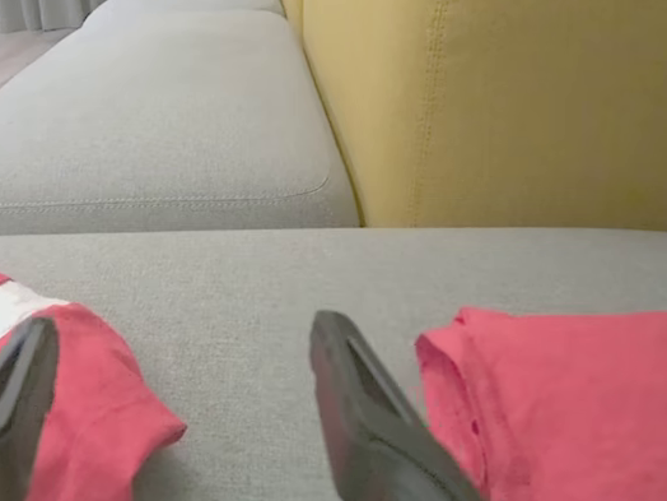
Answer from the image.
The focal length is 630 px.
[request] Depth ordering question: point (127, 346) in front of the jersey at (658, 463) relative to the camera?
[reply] no
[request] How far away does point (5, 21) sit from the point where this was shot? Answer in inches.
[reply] about 137.6 inches
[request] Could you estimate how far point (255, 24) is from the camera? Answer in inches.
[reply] about 54.6 inches
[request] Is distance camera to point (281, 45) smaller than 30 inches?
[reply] no
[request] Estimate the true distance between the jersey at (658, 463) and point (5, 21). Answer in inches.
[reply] about 162.0 inches
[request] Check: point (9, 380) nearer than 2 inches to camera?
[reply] no
